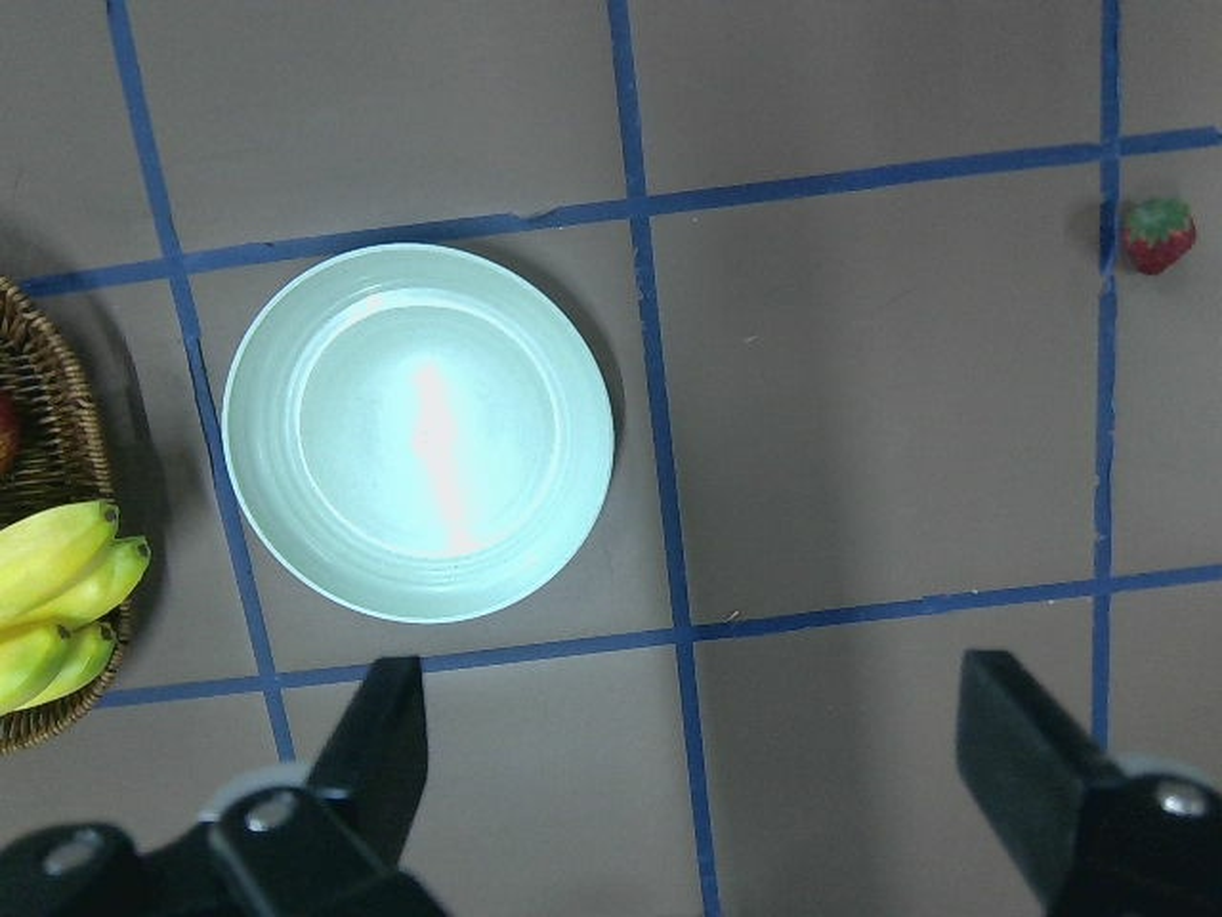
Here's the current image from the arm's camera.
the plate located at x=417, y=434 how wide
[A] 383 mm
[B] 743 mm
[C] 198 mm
C
